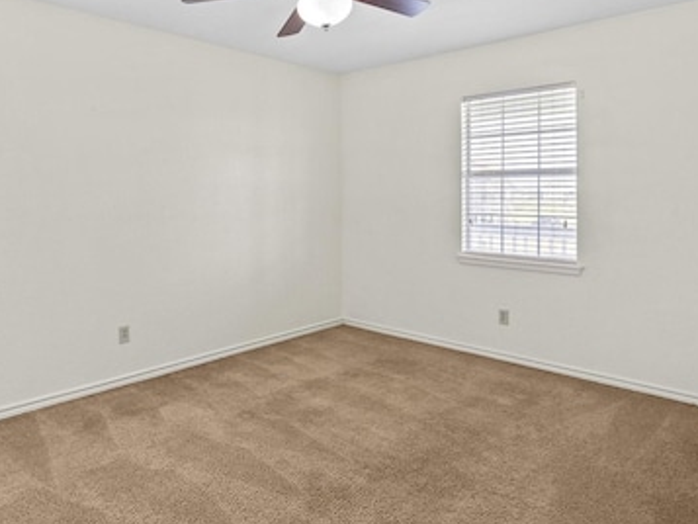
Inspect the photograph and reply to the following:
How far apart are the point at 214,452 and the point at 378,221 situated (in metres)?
2.93

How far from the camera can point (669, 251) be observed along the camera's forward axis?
3.91m

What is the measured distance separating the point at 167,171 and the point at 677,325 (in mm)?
3617

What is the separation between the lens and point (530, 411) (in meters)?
3.69

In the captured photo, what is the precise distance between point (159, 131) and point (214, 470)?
7.86 feet

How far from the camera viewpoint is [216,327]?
4542 mm

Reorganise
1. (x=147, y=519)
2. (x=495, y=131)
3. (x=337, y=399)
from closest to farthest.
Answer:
1. (x=147, y=519)
2. (x=337, y=399)
3. (x=495, y=131)

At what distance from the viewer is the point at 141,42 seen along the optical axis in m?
3.76

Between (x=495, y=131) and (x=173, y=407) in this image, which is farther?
(x=495, y=131)

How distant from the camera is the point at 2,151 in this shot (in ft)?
10.3

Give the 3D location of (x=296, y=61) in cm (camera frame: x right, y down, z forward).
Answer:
(-49, -183, 491)

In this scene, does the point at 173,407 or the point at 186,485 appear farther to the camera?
the point at 173,407

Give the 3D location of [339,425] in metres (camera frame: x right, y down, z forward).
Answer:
(-0.08, 0.93, 3.39)

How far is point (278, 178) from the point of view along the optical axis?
4963 mm

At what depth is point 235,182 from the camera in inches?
180

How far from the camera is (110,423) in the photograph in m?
3.28

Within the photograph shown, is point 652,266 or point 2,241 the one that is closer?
point 2,241

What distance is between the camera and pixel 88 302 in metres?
3.68

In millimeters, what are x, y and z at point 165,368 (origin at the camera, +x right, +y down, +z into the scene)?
(-1389, 781, 4179)

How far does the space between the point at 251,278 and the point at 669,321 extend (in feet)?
9.92

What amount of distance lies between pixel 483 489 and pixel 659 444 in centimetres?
116

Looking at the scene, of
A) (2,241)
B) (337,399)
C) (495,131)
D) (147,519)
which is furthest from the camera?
(495,131)

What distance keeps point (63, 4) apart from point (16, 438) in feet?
8.59
